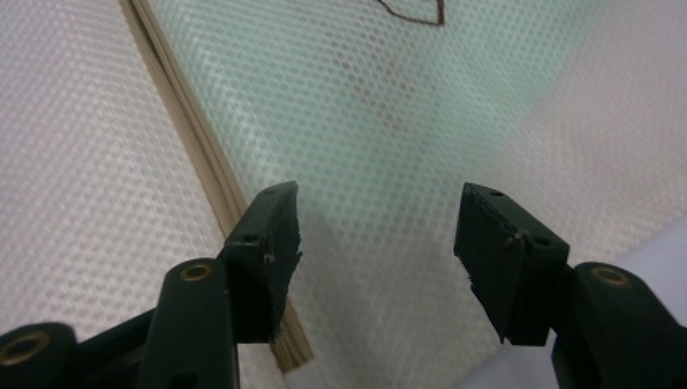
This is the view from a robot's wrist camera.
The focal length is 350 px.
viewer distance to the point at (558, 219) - 0.138 m
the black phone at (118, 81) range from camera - Not in view
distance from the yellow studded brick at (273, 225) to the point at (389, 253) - No yellow studded brick in this image
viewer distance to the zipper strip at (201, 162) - 0.141 m
